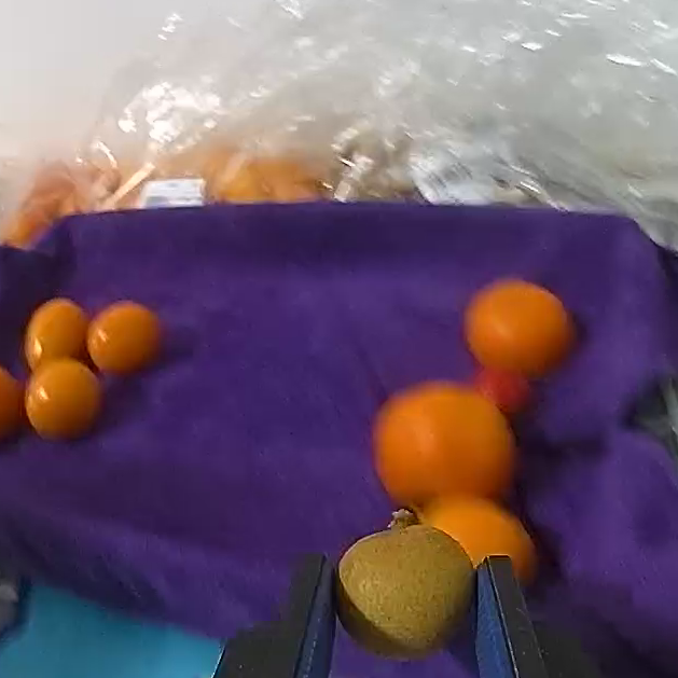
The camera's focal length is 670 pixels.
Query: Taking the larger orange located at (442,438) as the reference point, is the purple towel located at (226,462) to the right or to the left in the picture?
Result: left
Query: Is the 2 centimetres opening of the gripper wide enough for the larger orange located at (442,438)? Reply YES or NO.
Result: NO
